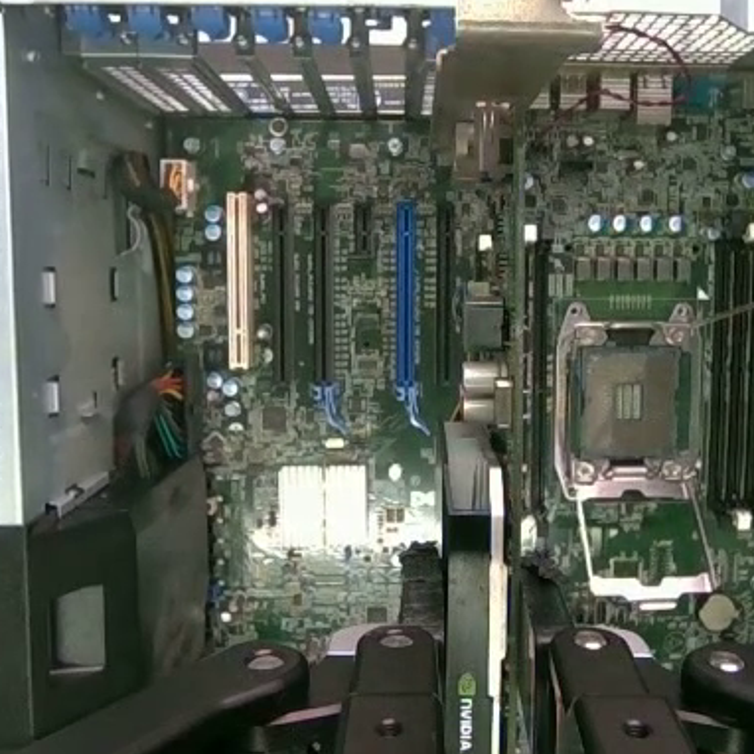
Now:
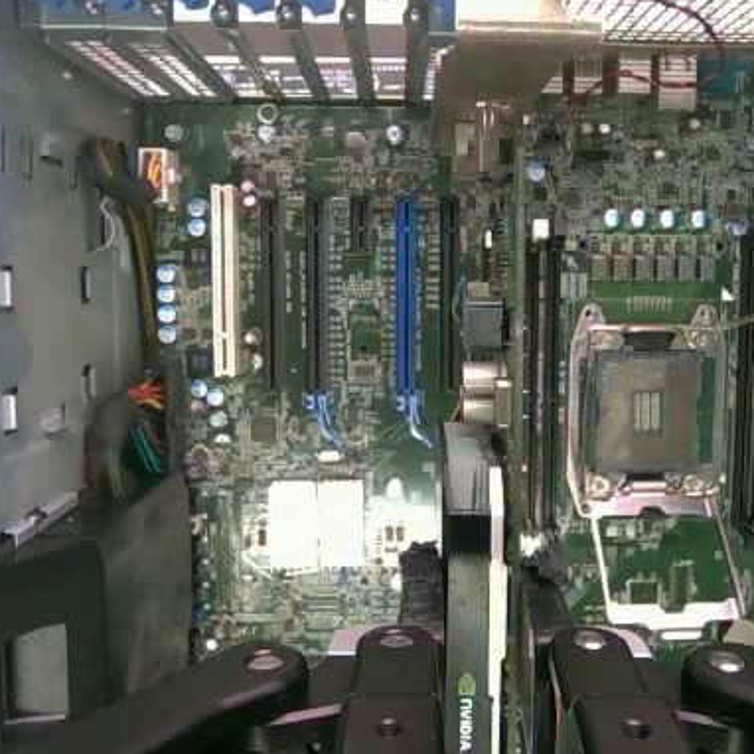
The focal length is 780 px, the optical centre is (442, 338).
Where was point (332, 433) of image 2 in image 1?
[337, 421]
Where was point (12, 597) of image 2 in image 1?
[57, 560]
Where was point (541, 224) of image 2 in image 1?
[530, 229]
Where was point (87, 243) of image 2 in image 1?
[116, 247]
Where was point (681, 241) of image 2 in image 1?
[660, 245]
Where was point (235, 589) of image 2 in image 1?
[248, 566]
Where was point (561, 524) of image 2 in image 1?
[549, 506]
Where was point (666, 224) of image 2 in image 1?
[645, 228]
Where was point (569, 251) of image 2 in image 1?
[556, 254]
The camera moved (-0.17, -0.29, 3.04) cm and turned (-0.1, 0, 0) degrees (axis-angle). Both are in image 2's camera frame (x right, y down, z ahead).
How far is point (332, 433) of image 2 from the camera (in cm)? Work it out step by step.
Match in image 1: (337, 421)
Lens distortion: small
Corrected for the turn = (337, 421) rotated by (0.1, 0, 0) degrees = (337, 420)
Parallax in y = 420 − 433 = -13 px
Pixels from centre = 420 − 338 = 82 px
Depth = (focal length × move down − pixels from centre × move ahead) ÷ parallax = (780 × (-0.29) − 82 × 3.04) ÷ (-13) = (-226.2 − 249.28) ÷ (-13) = -475.48 ÷ (-13) = 36.6 cm
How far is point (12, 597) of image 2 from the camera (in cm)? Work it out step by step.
Match in image 1: (57, 560)
Lens distortion: small
Corrected for the turn = (57, 560) rotated by (0.1, 0, 0) degrees = (57, 559)
Parallax in x = 57 − 12 = 45 px
Pixels from centre = 57 − 442 = -385 px
Depth = (focal length × move right − pixels from centre × move ahead) ÷ parallax = (780 × (-0.17) − (-385) × 3.04) ÷ 45 = (-132.6 − (-1170.4)) ÷ 45 = 1037.8 ÷ 45 = 23.1 cm
